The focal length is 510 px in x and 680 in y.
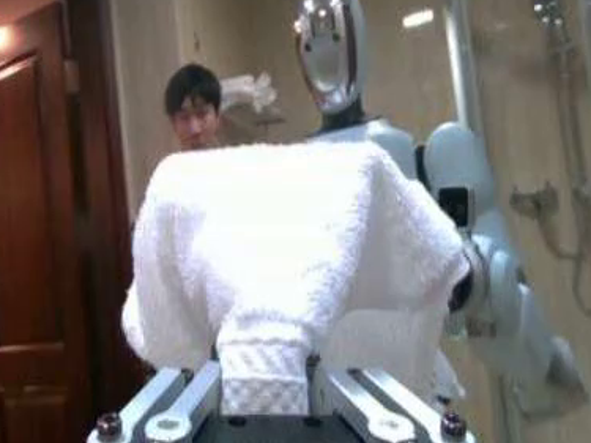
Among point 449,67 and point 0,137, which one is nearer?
point 0,137

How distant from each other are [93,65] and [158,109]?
298 mm

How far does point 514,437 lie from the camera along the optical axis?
2.420 metres

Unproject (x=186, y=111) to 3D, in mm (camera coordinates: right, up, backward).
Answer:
(-398, 303, -1816)

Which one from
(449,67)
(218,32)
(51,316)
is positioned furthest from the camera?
(449,67)

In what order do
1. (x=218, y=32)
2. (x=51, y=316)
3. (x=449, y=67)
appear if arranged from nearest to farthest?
(x=51, y=316) → (x=218, y=32) → (x=449, y=67)

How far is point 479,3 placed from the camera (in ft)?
8.816

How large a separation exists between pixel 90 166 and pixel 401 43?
5.760ft

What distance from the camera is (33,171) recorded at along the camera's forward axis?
209.8 cm

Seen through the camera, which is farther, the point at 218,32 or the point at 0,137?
the point at 218,32

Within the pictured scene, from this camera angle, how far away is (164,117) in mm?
2093

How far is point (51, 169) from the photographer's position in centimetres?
207.7

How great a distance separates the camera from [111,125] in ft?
6.637

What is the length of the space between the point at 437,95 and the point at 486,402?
1.203 metres

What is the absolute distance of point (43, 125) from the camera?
2085mm

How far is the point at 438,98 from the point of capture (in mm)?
2844

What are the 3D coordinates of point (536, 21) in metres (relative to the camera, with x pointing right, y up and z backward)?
(1.184, 0.749, -2.639)

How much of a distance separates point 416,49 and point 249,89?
1.090 m

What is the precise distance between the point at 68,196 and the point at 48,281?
29.2 centimetres

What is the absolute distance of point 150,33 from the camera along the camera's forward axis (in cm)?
209.3

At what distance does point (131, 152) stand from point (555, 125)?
79.81 inches

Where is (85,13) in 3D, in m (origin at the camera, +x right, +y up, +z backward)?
(-0.879, 0.656, -2.025)
